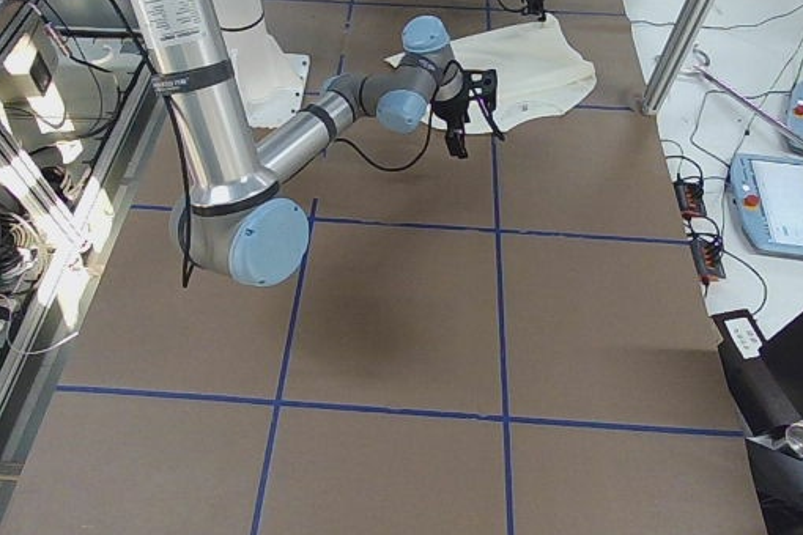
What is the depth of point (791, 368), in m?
0.96
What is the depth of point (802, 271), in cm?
129.8
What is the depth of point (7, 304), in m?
1.90
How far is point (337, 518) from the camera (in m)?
0.91
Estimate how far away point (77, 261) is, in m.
2.12
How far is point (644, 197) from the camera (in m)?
1.29
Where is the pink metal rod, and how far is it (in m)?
(795, 132), 1.502 m
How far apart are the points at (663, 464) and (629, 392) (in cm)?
12.6
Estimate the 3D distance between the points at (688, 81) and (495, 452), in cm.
127.2
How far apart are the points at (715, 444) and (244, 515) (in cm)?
78.3
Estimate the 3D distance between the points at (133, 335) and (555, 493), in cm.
79.7
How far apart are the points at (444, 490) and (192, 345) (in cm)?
52.1
